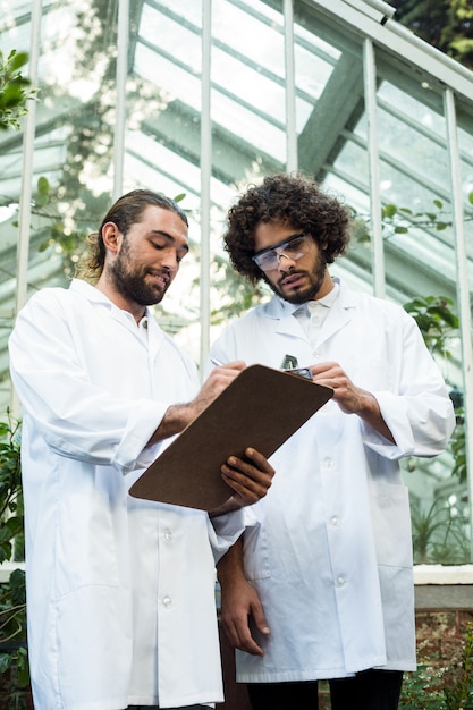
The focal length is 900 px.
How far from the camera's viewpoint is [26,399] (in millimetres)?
2150

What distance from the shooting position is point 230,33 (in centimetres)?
455

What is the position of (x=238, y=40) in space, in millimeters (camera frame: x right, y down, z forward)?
(11, -1589, 4551)

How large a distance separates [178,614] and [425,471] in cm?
228

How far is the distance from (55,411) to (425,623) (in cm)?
233

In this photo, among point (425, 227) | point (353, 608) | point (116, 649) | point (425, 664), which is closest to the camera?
point (116, 649)

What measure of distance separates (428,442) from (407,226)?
2.21 meters

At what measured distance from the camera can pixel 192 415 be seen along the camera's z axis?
2.10m

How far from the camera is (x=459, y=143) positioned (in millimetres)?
4594

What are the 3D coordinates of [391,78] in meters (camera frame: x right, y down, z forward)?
(0.79, -1.41, 4.61)

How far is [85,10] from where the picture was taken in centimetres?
439

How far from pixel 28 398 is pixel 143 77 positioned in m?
2.69

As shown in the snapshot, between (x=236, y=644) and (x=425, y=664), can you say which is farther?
(x=425, y=664)

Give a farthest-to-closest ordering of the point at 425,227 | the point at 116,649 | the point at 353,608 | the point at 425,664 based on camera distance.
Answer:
the point at 425,227 > the point at 425,664 > the point at 353,608 > the point at 116,649

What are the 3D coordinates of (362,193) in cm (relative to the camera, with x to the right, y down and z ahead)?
(63, -81, 449)

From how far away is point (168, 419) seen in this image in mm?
2096

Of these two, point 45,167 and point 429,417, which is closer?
point 429,417

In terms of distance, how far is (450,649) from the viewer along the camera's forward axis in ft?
12.3

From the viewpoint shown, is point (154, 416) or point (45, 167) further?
point (45, 167)

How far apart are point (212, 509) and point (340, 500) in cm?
39

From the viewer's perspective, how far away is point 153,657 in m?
2.05

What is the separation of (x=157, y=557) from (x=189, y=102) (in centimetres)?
287

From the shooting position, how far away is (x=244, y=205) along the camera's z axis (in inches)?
114
